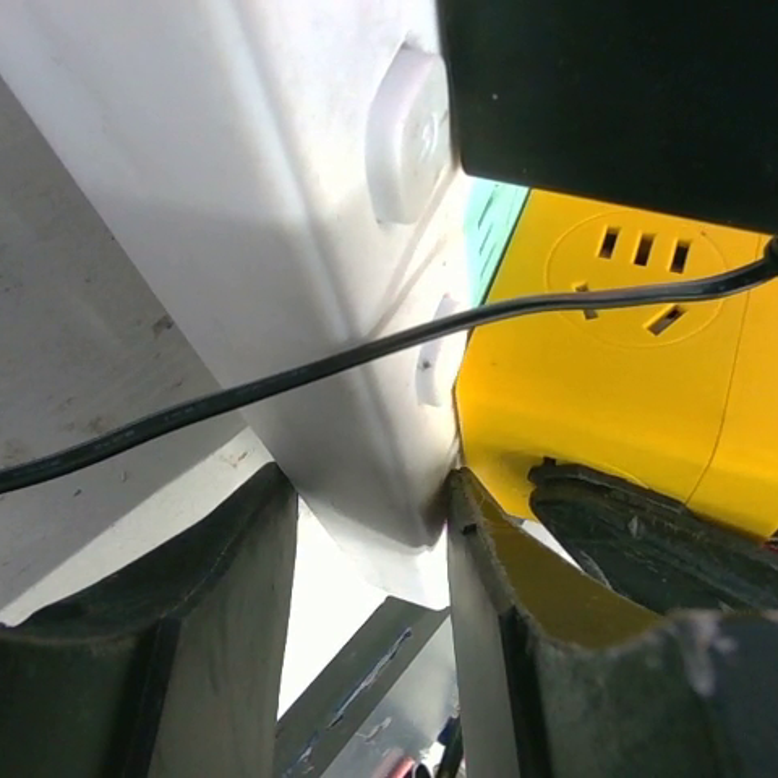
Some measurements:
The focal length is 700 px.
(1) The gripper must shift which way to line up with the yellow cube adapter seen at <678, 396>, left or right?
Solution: right
